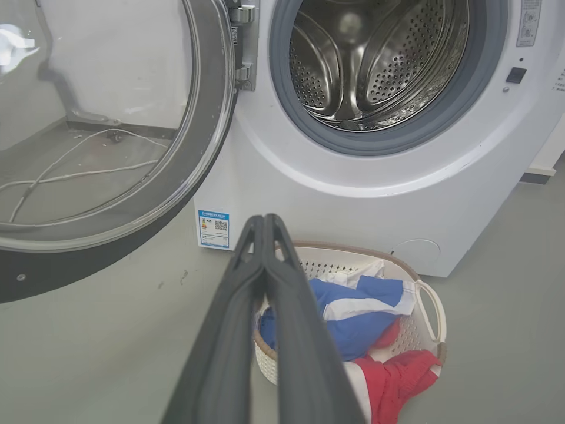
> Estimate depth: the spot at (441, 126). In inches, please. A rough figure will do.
19
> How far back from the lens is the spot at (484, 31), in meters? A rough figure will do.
0.40
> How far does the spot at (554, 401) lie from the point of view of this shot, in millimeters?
526
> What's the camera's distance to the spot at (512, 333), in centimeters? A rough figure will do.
64
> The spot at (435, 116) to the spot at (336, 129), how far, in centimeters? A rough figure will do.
16
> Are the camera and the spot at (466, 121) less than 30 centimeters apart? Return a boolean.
False
